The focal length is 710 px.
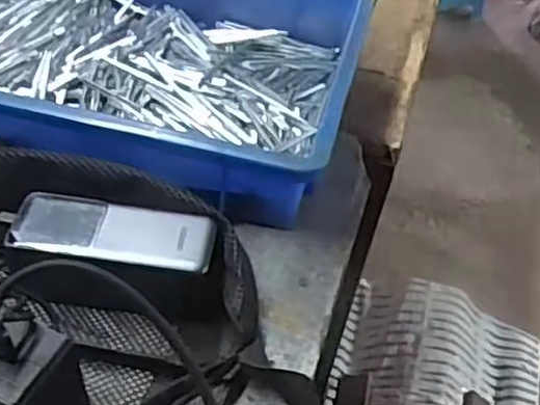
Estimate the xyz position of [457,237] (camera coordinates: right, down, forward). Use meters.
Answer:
(0.375, 0.070, 1.445)

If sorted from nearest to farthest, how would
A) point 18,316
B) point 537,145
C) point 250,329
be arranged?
point 18,316, point 250,329, point 537,145

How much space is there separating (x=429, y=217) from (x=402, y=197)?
0.226 feet

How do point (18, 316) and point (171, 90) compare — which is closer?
point (18, 316)

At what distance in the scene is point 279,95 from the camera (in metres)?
0.625

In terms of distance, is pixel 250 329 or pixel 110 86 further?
pixel 110 86

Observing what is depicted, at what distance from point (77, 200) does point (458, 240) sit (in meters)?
1.091

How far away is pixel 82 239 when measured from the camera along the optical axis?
1.457ft

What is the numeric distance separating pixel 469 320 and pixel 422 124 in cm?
58.7

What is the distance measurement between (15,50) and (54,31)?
0.042 m

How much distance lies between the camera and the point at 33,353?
348 mm

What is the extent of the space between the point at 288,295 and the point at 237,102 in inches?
7.41

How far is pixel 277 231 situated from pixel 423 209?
989 millimetres

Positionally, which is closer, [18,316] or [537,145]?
[18,316]

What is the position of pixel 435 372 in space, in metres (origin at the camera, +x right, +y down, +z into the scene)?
(0.245, 0.252, 1.065)

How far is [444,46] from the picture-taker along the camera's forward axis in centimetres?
196.1

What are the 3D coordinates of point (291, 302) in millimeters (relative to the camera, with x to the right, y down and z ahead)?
(14, 69, 491)

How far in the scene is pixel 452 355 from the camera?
1.096 meters

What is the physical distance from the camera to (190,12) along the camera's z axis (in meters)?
0.725

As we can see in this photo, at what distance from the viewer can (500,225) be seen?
4.793 ft

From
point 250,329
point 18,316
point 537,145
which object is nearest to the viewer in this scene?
point 18,316

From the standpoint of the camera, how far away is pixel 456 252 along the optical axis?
4.662 ft

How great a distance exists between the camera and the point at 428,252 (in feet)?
4.665
